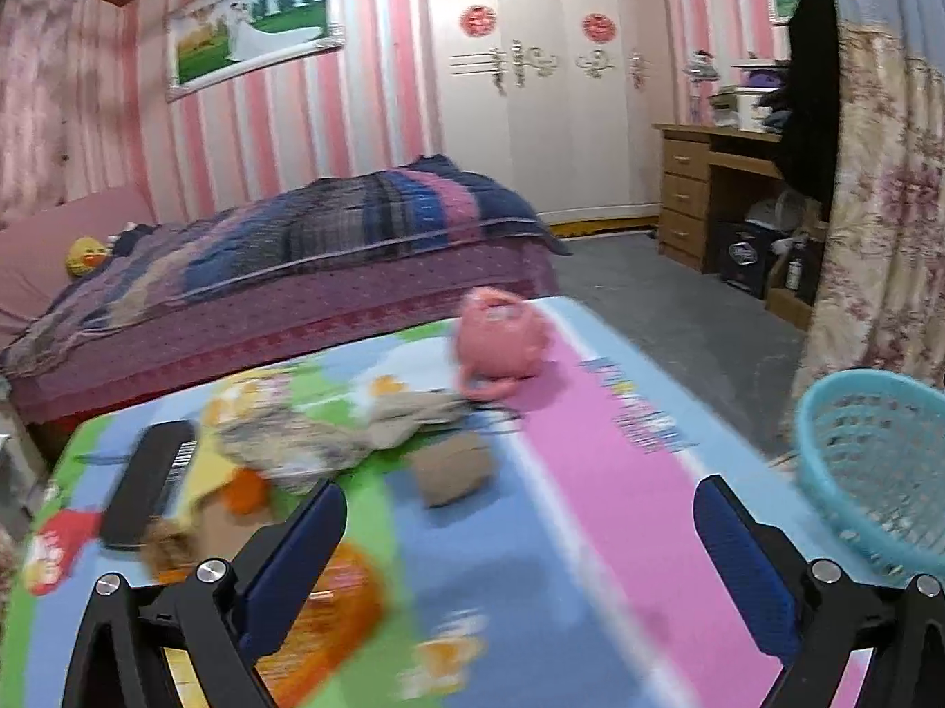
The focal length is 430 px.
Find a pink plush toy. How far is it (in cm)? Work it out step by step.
Location: (503, 333)
Opposite edges: (490, 401), (510, 293)
Span in pixels = √((510 - 490)² + (401 - 293)²) = 110 px
Actual span ≈ 9.4 cm
Distance = focal length × actual span / span in pixels = 430 × 9.4 / 110 = 36.7 cm
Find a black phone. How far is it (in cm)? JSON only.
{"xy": [165, 449], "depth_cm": 29.6}
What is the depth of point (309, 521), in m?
0.09
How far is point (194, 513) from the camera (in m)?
0.25
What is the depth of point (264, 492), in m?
0.27
